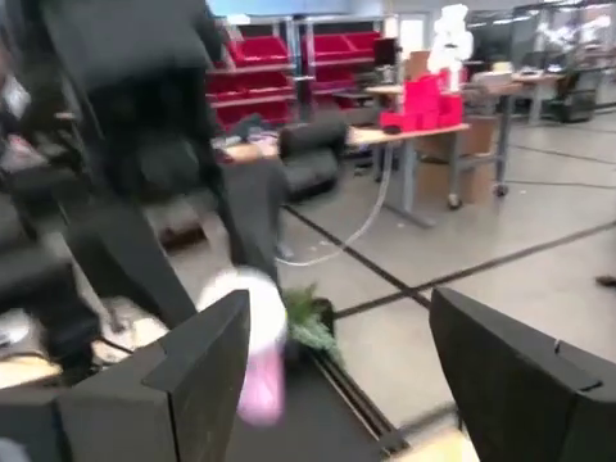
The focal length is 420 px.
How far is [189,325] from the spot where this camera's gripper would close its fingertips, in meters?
0.043

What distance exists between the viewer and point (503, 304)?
2291 millimetres

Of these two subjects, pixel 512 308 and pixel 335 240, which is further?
pixel 335 240

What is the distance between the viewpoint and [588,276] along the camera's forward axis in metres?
2.492

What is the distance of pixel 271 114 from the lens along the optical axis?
457.8 cm

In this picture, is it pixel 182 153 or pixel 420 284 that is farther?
pixel 420 284

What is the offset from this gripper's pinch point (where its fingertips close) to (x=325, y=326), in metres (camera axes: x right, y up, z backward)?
(0.022, -0.150, -0.625)

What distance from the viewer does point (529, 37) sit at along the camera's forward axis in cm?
507.3

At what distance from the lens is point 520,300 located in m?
2.320

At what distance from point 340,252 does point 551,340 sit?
2.941 metres

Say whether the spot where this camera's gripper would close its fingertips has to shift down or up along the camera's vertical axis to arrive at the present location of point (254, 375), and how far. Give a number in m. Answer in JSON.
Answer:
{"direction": "down", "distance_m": 0.028}

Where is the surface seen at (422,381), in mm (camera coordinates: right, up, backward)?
(499, -657, -1809)

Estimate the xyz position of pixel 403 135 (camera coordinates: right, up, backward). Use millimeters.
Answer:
(667, 669, -2922)

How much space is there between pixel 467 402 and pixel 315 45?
16.917ft

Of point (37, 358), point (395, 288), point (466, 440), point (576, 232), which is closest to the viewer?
point (466, 440)

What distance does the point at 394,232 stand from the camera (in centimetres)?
324.3

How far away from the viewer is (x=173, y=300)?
0.158 m

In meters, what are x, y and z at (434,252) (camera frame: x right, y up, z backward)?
(0.879, -0.148, -2.911)

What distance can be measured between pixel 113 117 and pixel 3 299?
0.273 feet

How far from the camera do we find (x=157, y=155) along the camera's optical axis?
0.550ft

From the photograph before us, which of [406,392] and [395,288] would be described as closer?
[406,392]

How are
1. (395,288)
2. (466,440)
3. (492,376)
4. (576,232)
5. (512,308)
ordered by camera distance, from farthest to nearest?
(576,232), (395,288), (512,308), (466,440), (492,376)

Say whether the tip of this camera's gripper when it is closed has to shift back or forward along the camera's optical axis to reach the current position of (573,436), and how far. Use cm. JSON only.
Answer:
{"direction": "back", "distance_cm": 5.0}

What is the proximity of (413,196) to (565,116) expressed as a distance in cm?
315.6

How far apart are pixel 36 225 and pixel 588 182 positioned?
464.8 centimetres

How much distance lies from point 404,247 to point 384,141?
0.760 m

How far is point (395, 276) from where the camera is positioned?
2652 millimetres
